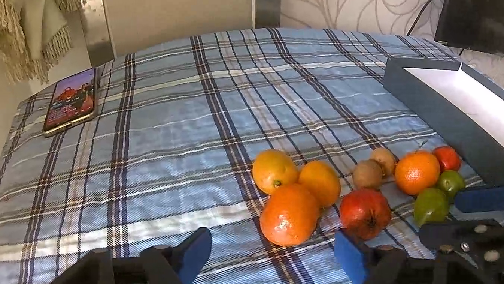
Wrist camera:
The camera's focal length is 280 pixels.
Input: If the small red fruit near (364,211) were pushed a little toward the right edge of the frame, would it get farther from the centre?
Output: Yes.
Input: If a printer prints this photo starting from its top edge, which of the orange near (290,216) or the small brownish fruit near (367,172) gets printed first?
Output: The small brownish fruit.
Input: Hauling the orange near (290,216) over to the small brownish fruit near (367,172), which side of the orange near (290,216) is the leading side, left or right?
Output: Right.
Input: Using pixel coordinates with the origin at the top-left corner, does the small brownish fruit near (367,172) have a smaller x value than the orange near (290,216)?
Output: No.
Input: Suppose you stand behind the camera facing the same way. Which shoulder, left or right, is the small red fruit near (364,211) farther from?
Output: Left.
